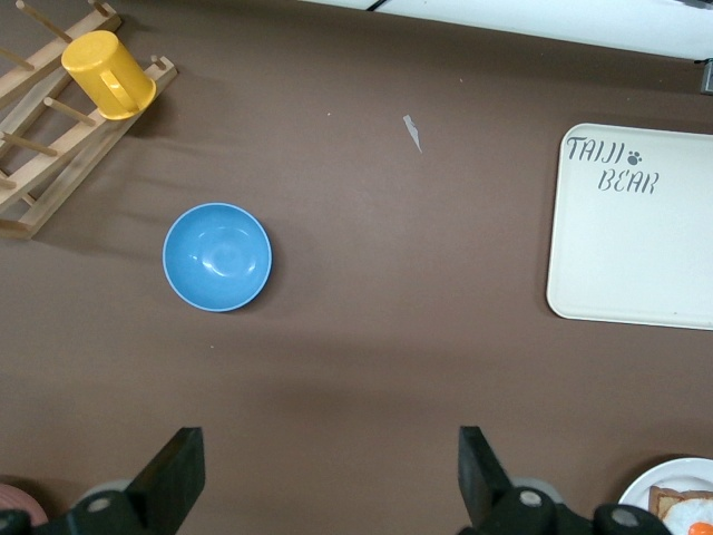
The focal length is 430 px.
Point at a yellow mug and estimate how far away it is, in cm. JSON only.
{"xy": [100, 64], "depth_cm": 45.9}
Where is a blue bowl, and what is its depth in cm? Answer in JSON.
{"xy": [216, 245], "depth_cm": 56.7}
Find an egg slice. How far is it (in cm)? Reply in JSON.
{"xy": [692, 512], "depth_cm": 56.8}
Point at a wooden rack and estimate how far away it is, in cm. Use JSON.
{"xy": [38, 77], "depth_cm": 53.7}
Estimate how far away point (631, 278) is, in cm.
58.9
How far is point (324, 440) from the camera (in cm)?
59.0
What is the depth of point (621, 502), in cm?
57.7
